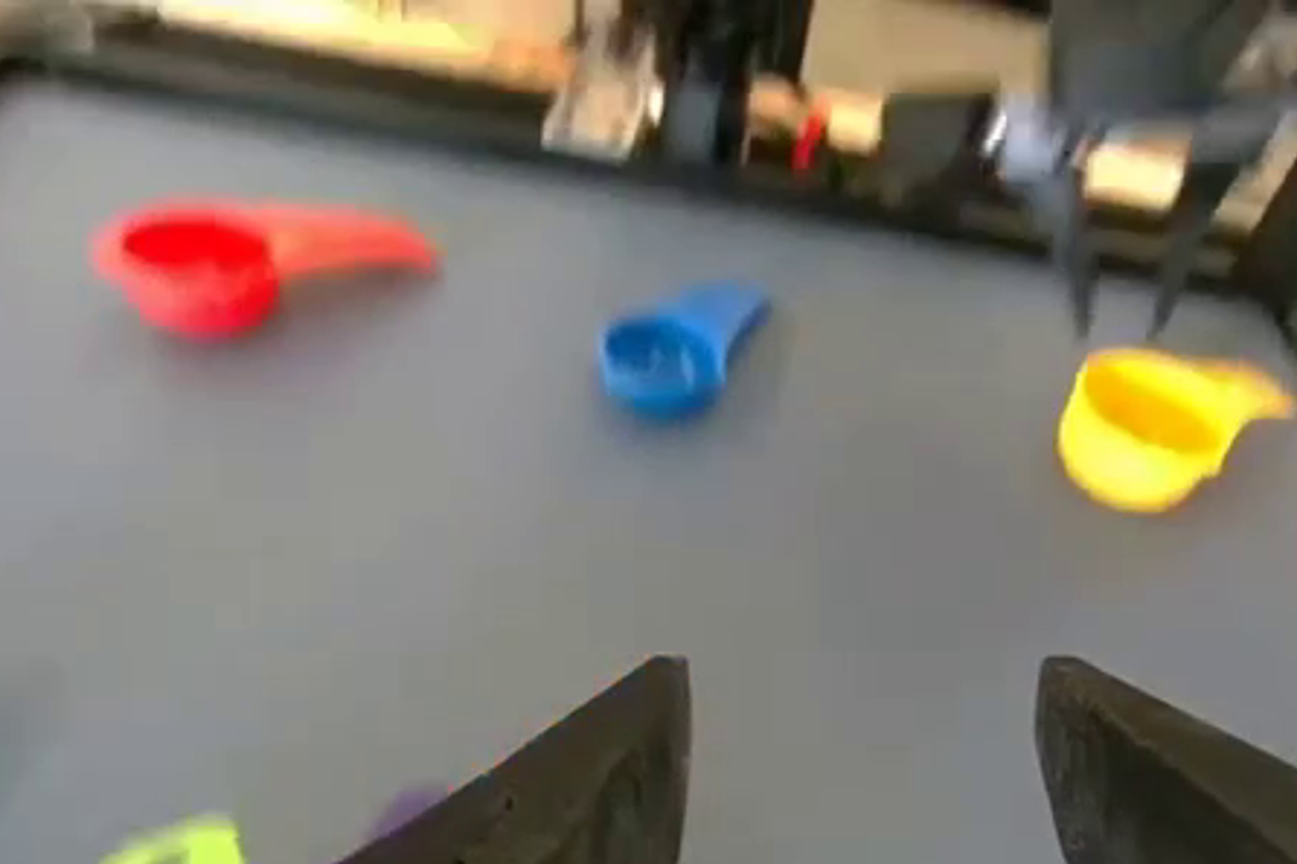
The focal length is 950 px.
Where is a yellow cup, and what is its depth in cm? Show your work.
Position in the image: (1158, 411)
Edges: (1162, 510), (1184, 360)
Span in pixels = √((1184 − 1162)² + (510 − 360)²) = 152 px
True span ≈ 7.0 cm
Distance = focal length × true span / span in pixels = 950 × 7.0 / 152 = 43.8 cm
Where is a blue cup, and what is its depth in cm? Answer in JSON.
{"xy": [667, 353], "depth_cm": 41.3}
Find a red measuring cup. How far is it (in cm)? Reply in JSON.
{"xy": [202, 260], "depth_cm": 38.4}
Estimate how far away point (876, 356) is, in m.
0.459
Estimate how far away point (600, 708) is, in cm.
9.0
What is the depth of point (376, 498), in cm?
34.3
